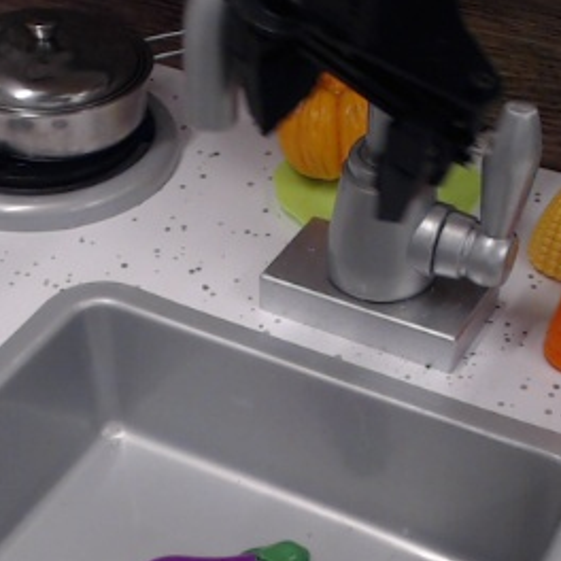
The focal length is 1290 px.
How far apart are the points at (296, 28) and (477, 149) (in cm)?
6.7
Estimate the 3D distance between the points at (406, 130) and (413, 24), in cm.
2.9
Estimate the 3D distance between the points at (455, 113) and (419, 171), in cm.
1.9
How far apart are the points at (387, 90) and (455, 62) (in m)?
0.03
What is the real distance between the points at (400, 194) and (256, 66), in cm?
6.1
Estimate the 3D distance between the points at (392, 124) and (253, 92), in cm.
6.3
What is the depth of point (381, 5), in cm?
35.0
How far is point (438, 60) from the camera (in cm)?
35.6
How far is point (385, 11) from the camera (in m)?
0.35
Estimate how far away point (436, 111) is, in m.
0.36
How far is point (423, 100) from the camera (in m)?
0.36
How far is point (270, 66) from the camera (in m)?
0.41
